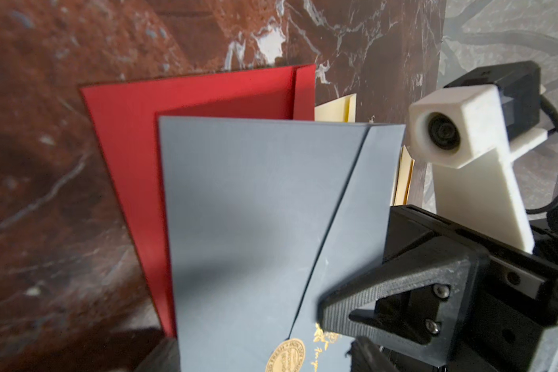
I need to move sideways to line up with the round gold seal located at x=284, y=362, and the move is 1.0 cm right.
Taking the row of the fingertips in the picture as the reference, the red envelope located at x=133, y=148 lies above it.
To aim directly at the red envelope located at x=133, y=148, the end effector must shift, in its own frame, up.
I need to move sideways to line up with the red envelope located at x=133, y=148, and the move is 3.8 cm left.
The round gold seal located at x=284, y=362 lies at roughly 13.4 cm from the camera.
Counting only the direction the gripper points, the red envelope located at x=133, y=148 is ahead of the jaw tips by 1.3 cm.
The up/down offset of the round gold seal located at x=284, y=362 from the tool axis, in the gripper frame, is 4.1 cm down.
